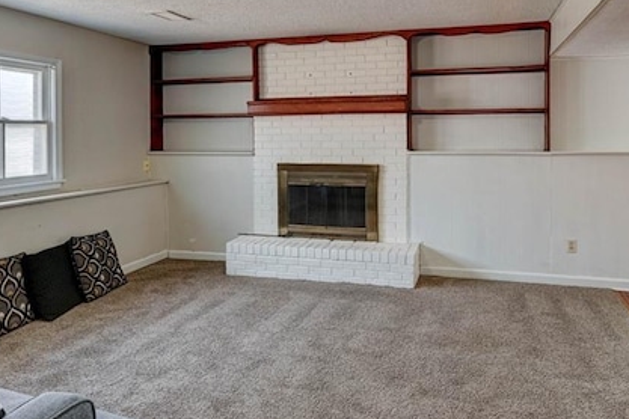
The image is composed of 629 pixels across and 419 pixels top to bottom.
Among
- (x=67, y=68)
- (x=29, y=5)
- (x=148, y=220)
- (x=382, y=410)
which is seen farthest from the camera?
(x=148, y=220)

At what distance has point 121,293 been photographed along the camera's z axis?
4.79 m

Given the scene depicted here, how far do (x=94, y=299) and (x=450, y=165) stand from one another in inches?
130

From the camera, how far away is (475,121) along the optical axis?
533 centimetres

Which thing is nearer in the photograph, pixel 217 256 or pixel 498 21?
pixel 498 21

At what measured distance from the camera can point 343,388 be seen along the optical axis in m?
3.00

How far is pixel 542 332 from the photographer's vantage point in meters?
3.81

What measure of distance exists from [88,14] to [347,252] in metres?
2.95

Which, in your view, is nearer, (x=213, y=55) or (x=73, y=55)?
(x=73, y=55)

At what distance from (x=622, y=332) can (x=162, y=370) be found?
2939 millimetres

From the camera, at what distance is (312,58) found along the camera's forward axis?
18.4 feet

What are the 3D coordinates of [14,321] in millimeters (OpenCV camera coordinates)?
(-2056, 767, 3893)

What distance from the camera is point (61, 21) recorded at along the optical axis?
470cm

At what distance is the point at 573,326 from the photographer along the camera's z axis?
3.93 meters

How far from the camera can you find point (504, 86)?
5223 millimetres

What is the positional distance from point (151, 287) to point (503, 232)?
316cm

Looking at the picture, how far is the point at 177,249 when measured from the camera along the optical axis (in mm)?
6189

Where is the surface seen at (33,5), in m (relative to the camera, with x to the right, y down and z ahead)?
(-2.08, -1.52, 4.12)

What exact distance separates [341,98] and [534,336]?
9.12 feet

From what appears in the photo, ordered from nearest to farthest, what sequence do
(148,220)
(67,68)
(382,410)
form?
(382,410)
(67,68)
(148,220)

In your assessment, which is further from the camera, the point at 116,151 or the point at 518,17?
the point at 116,151

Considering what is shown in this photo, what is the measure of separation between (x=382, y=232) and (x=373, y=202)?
0.99ft

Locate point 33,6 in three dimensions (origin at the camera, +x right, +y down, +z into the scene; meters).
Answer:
(-2.11, -1.53, 4.17)
